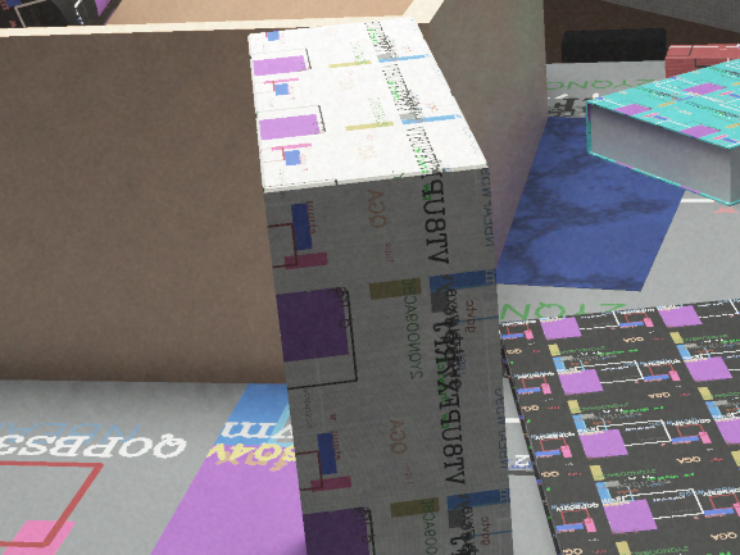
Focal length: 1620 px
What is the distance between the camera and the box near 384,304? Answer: approximately 42.3 cm
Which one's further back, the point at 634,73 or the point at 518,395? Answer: the point at 634,73
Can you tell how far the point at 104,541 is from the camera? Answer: approximately 64.5 cm
